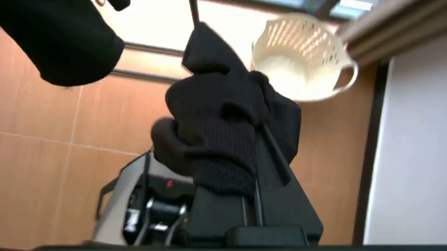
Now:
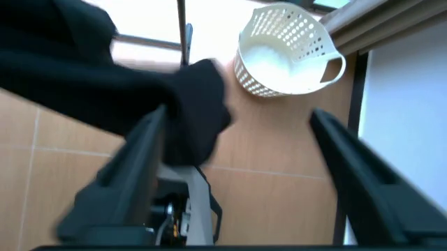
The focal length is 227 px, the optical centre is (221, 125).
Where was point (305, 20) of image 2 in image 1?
[319, 31]
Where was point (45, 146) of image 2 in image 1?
[80, 144]
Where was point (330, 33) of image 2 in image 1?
[346, 43]
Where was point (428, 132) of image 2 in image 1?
out of view
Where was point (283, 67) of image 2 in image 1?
[300, 76]
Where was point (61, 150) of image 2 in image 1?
[93, 148]
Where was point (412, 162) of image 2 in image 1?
[432, 173]
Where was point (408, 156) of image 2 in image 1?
[428, 167]
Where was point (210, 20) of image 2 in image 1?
[229, 32]
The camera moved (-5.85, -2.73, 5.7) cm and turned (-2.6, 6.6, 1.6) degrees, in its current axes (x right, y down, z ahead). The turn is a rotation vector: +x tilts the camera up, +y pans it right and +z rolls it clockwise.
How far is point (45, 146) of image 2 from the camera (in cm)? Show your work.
Same point in image 1: (80, 144)
Lens distortion: small
With the camera's turn undone = (80, 144) rotated by (2.6, -6.6, -1.6) degrees = (42, 139)
Shift in y = 139 - 146 = -7 px, too small to triangulate
Depth ≈ 108.3 cm
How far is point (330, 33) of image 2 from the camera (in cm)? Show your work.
Same point in image 1: (346, 43)
Lens distortion: small
With the camera's turn undone = (346, 43) rotated by (2.6, -6.6, -1.6) degrees = (313, 33)
Shift in x = 313 - 330 = -17 px
Pixels from centre = 313 - 221 = 92 px
Depth = (focal length * move right - pixels from centre * move ahead) / shift = (227 * (-5.85) - 92 * 5.7) / (-17) = (-1327.95 - 524.4) / (-17) = -1852.35 / (-17) = 109.0 cm
